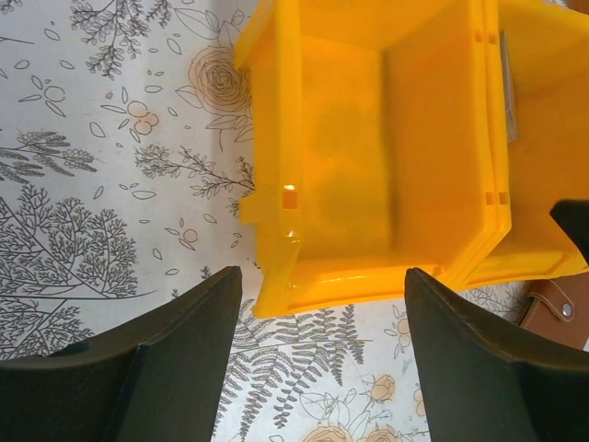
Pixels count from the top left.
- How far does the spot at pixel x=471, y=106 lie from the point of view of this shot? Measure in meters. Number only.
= 0.205
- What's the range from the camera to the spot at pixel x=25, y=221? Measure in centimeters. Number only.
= 19.6
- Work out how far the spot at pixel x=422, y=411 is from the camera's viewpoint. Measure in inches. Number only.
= 10.6
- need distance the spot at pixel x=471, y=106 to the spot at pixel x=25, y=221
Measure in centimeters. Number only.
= 22.9
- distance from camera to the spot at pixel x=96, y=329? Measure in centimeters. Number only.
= 20.3
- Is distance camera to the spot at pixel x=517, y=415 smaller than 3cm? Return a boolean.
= false
